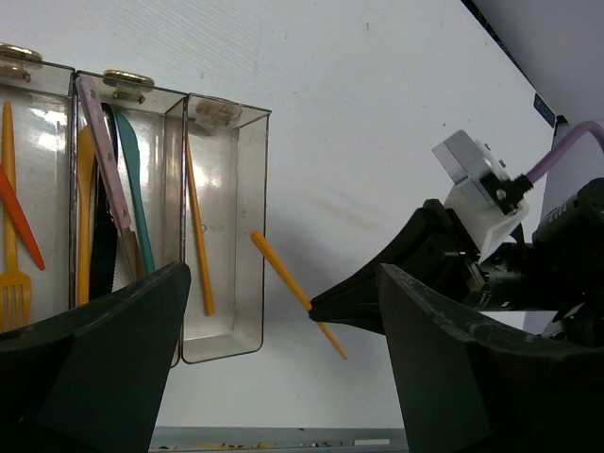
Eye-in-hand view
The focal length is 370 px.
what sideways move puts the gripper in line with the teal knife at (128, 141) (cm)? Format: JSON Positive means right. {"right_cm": -15}
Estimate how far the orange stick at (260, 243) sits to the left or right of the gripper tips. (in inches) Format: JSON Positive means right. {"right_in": -1}
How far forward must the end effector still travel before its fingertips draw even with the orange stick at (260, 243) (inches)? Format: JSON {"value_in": 5}
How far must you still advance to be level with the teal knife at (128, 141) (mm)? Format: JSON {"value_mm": 190}
